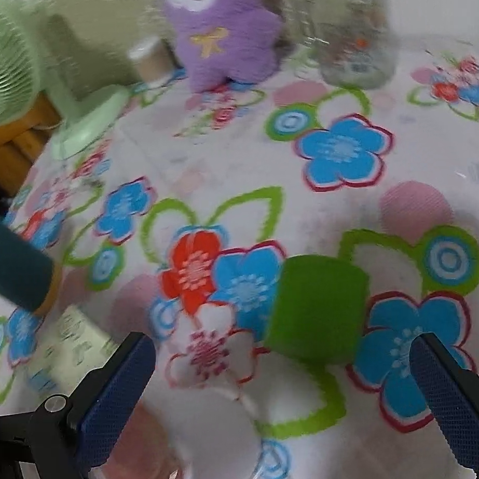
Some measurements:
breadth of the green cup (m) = 0.046
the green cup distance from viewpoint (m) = 0.149
